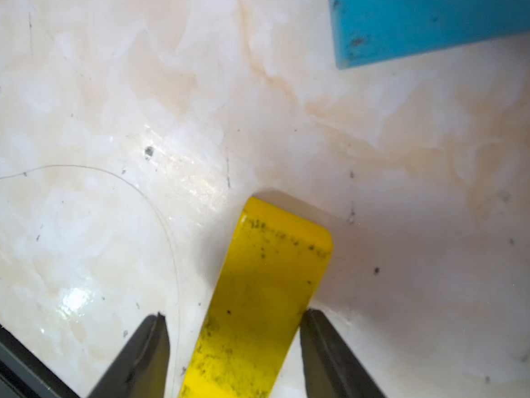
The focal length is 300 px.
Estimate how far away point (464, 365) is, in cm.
10.3
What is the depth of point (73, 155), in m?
0.124
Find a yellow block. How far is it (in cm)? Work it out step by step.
Location: (279, 253)
Edge pixels: (207, 312), (288, 347)
Apparent size = sqrt((288 - 207)^2 + (347 - 312)^2) = 88 px
True size: about 2.9 cm
Depth = focal length * true size / apparent size = 300 * 2.9 / 88 = 9.9 cm
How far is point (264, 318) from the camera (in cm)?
10.0
